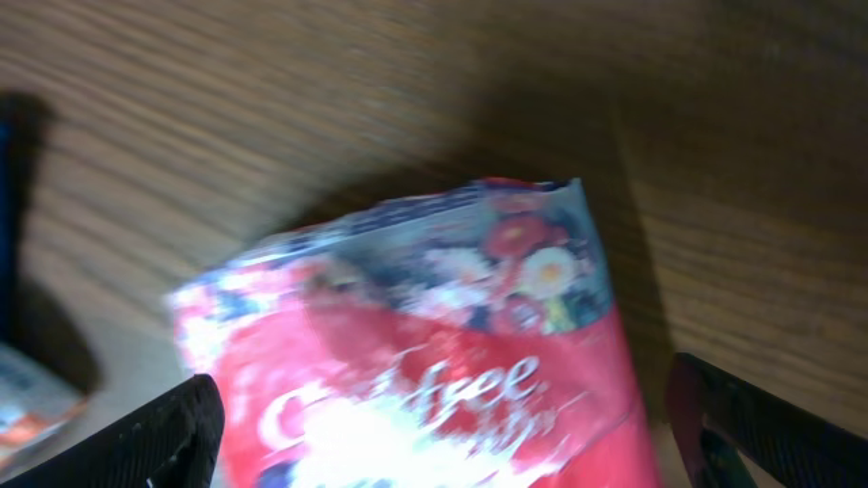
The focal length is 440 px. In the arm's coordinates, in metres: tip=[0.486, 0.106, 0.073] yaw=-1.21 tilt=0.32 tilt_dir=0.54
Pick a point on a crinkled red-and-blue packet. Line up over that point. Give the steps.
Crinkled red-and-blue packet: at (404, 338)
Going straight down, the gripper lands at: (435, 362)
Offset right in the image ≈ -0.007 m
Offset up in the image ≈ 0.006 m
Image right, in the arm's axes = (cos(yaw), sin(yaw)) = (cos(-1.21), sin(-1.21)) = (0.353, -0.936)
Image up, in the arm's axes = (-sin(yaw), cos(yaw)) = (0.936, 0.353)
Move = offset right * image right + offset up * image up = -0.007 * (0.353, -0.936) + 0.006 * (0.936, 0.353) = (0.003, 0.009) m
Target = tip + move = (0.486, 0.106) + (0.003, 0.009) = (0.489, 0.115) m
Distance to move = sqrt(0.003^2 + 0.009^2) = 0.009 m
Already lined up (within 0.02 m)? 0.009 < 0.02, so yes
